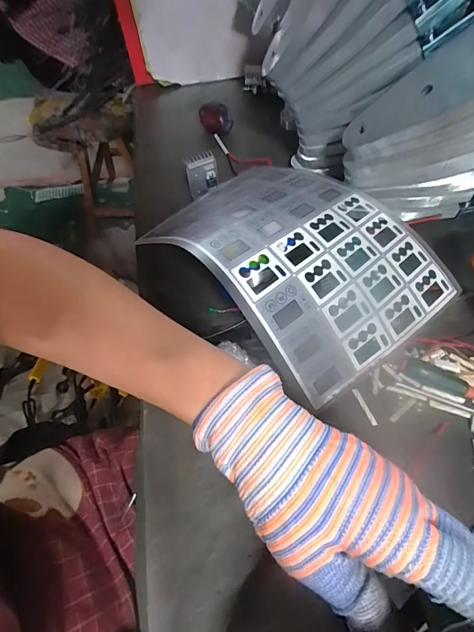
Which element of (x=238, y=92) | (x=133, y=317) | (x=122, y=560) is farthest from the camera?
(x=238, y=92)

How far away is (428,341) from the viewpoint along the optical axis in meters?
0.31

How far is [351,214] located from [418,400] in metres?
0.17

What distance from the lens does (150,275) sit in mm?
372

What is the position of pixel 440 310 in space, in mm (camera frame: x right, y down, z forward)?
(181, -5, 323)

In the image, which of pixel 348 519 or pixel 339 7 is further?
pixel 339 7

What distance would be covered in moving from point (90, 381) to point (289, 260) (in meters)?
0.87

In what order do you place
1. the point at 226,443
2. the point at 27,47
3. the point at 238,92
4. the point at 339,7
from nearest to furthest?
1. the point at 226,443
2. the point at 339,7
3. the point at 238,92
4. the point at 27,47

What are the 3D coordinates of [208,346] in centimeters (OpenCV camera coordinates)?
(-1.7, 1.8, 21.2)

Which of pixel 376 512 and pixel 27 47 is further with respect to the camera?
pixel 27 47

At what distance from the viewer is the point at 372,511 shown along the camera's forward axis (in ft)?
0.48

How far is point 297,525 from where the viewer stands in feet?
0.51

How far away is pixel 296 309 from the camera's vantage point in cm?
27.4

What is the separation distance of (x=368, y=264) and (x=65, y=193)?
1695 mm

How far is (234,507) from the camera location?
0.26 meters

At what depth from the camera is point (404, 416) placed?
0.942 feet

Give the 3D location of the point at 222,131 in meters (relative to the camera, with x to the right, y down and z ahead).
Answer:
(-0.018, -0.236, 0.464)

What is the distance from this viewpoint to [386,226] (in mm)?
327

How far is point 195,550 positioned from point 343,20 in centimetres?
41.4

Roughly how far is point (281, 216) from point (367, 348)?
13.0cm

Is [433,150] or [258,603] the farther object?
[433,150]

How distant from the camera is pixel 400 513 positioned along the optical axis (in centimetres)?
14.6

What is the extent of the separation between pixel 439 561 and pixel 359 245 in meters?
0.23
